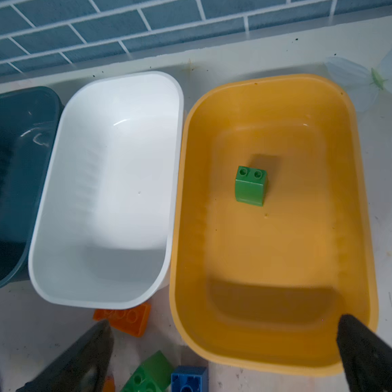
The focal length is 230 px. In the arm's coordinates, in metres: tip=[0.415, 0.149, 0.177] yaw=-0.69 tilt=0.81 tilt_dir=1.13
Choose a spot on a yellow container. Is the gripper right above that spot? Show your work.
Yellow container: at (278, 267)
Where the gripper would land: (257, 296)
Gap right in the picture ≈ 0.025 m
Gap up in the picture ≈ 0.028 m
Picture right, in the arm's axes = (cos(yaw), sin(yaw)) = (cos(-0.69), sin(-0.69)) = (0.771, -0.637)
Picture up, in the arm's axes = (-sin(yaw), cos(yaw)) = (0.637, 0.771)
Move = gap right × picture right + gap up × picture up = 0.025 × (0.771, -0.637) + 0.028 × (0.637, 0.771) = (0.037, 0.006) m
New position = tip + move = (0.415, 0.149) + (0.037, 0.006) = (0.452, 0.155) m
Length of the move = √(0.037² + 0.006²) = 0.037 m
Lined up (within 0.02 m)? 0.037 ≥ 0.02, so no
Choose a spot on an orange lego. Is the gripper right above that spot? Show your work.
Orange lego: at (127, 318)
Where the gripper would land: (257, 296)
Gap right in the picture ≈ -0.145 m
Gap up in the picture ≈ -0.022 m
Picture right, in the arm's axes = (cos(yaw), sin(yaw)) = (cos(-0.69), sin(-0.69)) = (0.771, -0.637)
Picture up, in the arm's axes = (-sin(yaw), cos(yaw)) = (0.637, 0.771)
Move = gap right × picture right + gap up × picture up = -0.145 × (0.771, -0.637) + (-0.022) × (0.637, 0.771) = (-0.126, 0.075) m
New position = tip + move = (0.415, 0.149) + (-0.126, 0.075) = (0.289, 0.224) m
Length of the move = √((-0.126)² + 0.075²) = 0.147 m
Lined up (within 0.02 m)? 0.147 ≥ 0.02, so no
